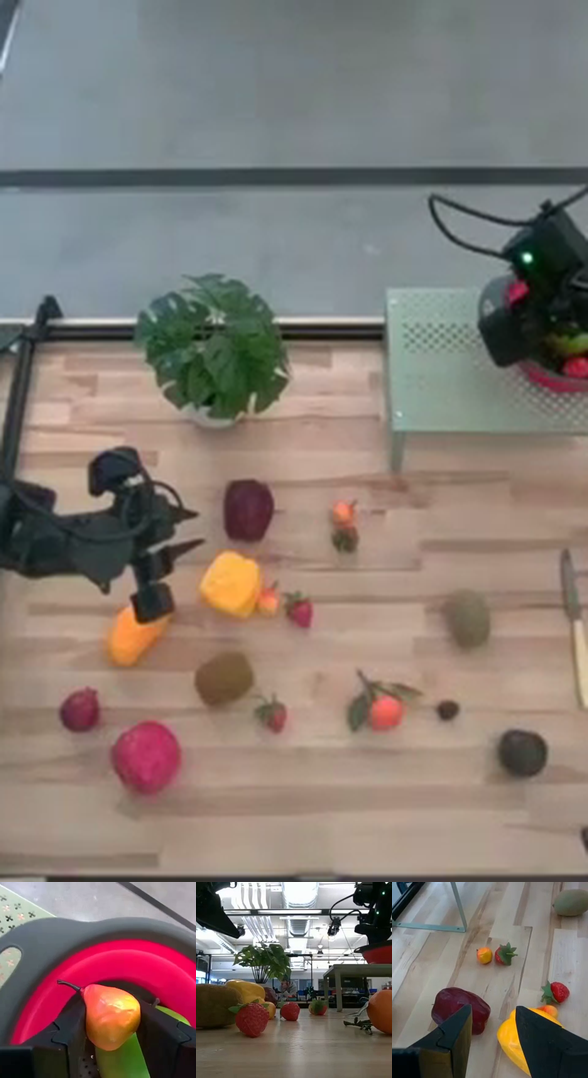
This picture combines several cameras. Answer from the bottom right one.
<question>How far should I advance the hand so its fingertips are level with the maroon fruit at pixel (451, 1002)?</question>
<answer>0.119 m</answer>
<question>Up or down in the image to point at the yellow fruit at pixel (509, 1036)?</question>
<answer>down</answer>
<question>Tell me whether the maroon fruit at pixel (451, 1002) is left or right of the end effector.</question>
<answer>left</answer>
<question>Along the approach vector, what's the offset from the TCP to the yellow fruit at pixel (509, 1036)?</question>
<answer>0.074 m</answer>
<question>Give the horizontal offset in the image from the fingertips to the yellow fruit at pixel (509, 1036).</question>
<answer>right 0.027 m</answer>
